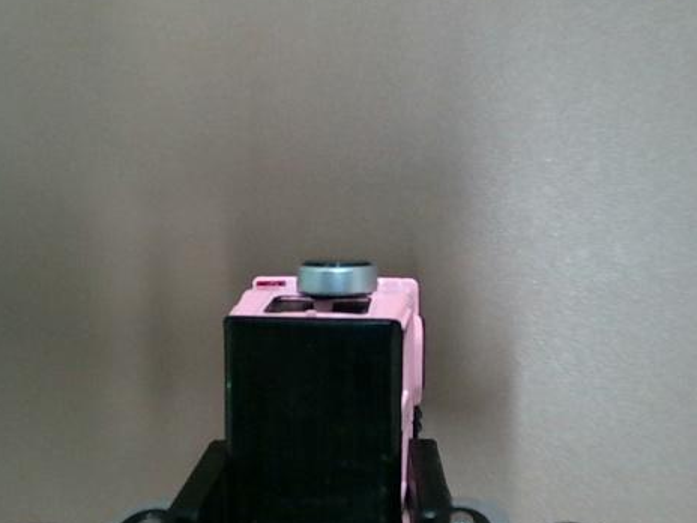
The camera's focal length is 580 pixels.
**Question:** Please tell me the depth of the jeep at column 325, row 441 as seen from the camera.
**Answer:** Roughly 5.2 in from the viewpoint.

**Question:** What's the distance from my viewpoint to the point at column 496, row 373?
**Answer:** That's 7.2 in.

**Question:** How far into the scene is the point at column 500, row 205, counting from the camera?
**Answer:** The camera is 7.1 in from the point at column 500, row 205.

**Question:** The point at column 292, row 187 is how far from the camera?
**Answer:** I'd estimate 7.5 in.

